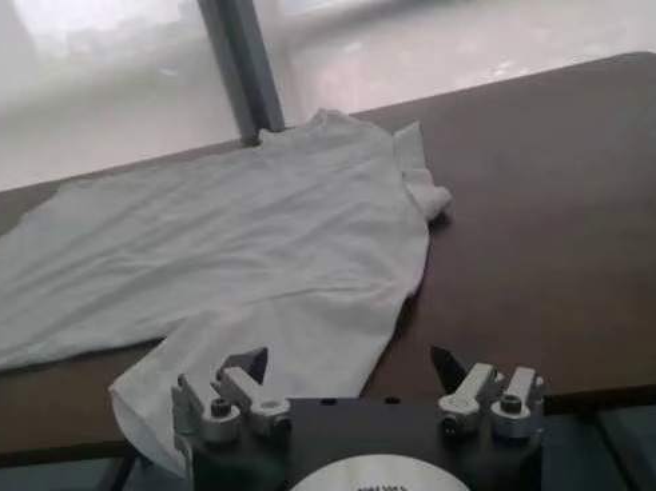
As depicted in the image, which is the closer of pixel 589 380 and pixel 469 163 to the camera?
pixel 589 380

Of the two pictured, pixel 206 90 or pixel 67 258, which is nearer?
pixel 67 258

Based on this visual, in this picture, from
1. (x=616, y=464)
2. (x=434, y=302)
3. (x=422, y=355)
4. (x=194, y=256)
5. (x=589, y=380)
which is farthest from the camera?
(x=616, y=464)

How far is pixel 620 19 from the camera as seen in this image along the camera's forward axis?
2.804ft

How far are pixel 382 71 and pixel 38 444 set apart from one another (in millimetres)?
861

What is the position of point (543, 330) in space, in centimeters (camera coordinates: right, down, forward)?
(12.3, 4.9, 25.0)

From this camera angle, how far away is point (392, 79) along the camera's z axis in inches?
36.28

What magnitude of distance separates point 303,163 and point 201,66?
0.49m

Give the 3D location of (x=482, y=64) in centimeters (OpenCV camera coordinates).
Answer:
(31.8, -37.0, 90.0)

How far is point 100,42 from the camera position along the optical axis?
2.925 ft

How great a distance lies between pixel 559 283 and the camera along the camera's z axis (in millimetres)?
279

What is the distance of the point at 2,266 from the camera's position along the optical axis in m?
0.50

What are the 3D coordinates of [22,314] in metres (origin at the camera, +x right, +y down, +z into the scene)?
(-0.278, 0.063, 0.398)

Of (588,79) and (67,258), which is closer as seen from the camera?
(67,258)

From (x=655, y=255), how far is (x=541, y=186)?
12.9cm

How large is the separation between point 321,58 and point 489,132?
498 mm

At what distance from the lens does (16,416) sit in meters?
0.29

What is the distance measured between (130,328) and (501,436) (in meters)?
0.29

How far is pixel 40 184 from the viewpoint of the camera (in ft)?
2.75

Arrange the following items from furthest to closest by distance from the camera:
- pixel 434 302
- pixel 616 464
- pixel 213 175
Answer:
pixel 616 464 → pixel 213 175 → pixel 434 302

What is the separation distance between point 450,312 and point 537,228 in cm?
11.5

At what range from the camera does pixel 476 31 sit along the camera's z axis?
0.87m

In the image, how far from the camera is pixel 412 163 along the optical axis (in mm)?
491
